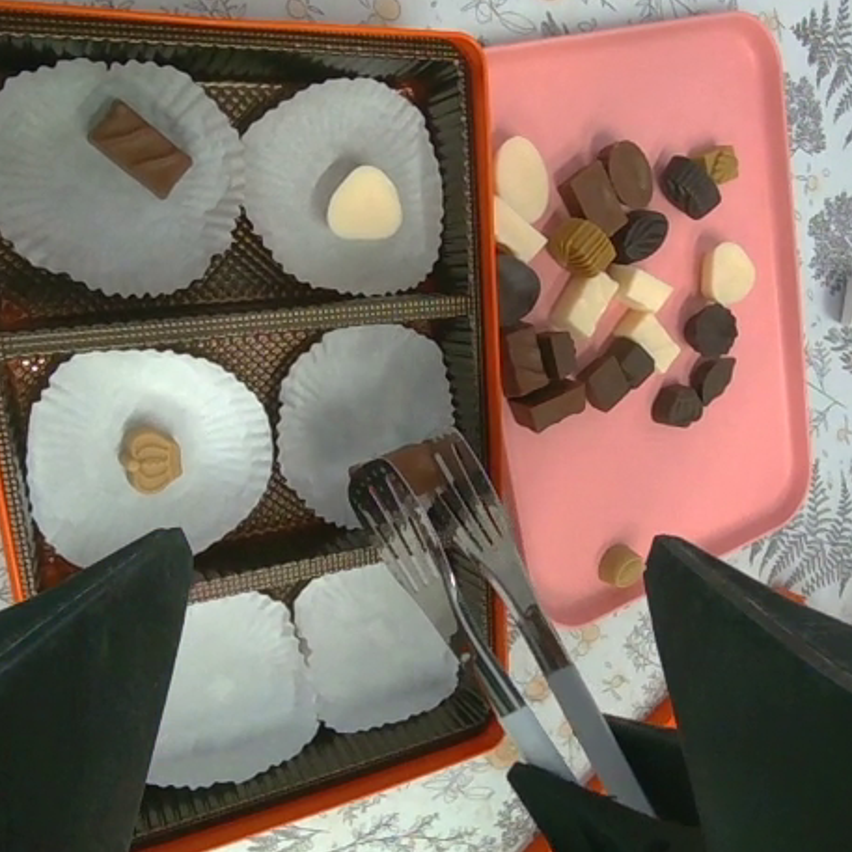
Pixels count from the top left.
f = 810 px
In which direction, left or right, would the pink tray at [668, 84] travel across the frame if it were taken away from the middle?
Right.
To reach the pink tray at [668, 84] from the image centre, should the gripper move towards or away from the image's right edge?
Towards.
